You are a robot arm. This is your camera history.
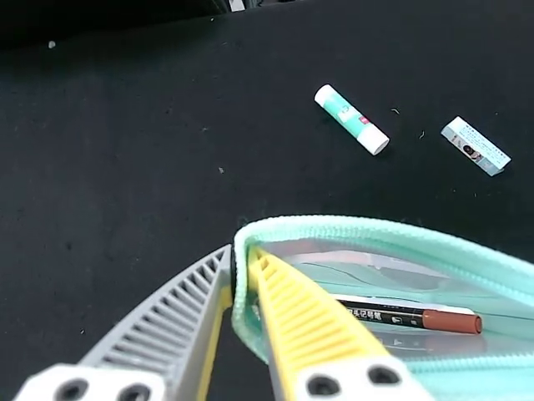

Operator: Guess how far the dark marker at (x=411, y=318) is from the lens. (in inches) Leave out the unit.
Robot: 8.5
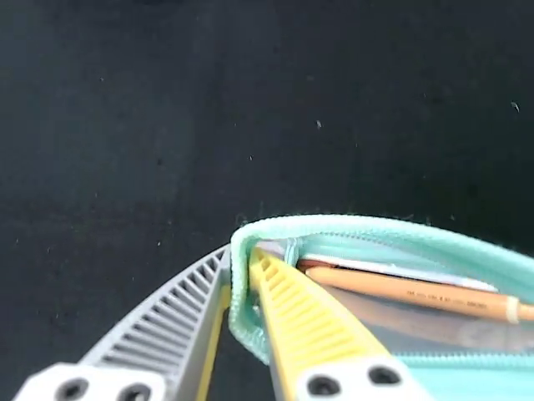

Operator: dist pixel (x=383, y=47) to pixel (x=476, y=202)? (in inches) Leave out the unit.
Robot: 5.7
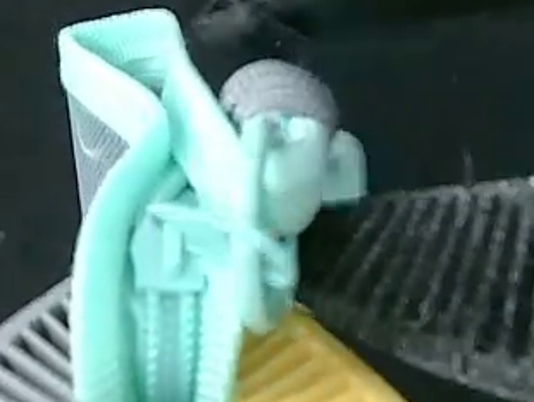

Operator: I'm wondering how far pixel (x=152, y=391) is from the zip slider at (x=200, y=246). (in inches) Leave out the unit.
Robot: 0.7
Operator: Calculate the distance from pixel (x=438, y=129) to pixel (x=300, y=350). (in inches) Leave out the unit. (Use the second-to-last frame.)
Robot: 10.6
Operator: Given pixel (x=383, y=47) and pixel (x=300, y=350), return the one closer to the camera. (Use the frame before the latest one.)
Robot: pixel (x=300, y=350)
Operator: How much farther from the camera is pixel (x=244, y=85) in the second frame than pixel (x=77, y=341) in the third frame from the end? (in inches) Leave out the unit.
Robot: 1.6
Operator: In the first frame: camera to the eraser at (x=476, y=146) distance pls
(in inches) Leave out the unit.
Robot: 11.3
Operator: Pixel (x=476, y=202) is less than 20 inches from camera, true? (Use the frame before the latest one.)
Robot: Yes.
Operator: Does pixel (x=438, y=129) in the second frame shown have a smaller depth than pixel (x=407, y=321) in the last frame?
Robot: No.
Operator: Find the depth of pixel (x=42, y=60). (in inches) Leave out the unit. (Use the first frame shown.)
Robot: 12.6
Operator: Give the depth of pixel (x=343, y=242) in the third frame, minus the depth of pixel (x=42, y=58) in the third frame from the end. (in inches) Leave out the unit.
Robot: -8.5
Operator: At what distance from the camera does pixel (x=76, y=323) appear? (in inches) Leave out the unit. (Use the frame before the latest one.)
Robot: 10.9
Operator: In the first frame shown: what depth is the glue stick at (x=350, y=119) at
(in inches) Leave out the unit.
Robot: 11.7
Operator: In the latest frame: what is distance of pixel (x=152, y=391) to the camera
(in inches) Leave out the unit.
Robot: 3.9
